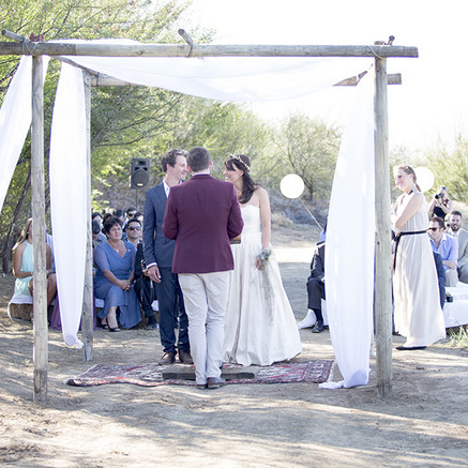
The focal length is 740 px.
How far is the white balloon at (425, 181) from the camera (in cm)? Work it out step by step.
Edges: (424, 166), (424, 193)
Real size ~ 35.3 cm
Size in the image = 193 - 166 = 27 px
Depth = focal length * real size / size in the image = 740 * 35.3 / 27 = 967.5 cm
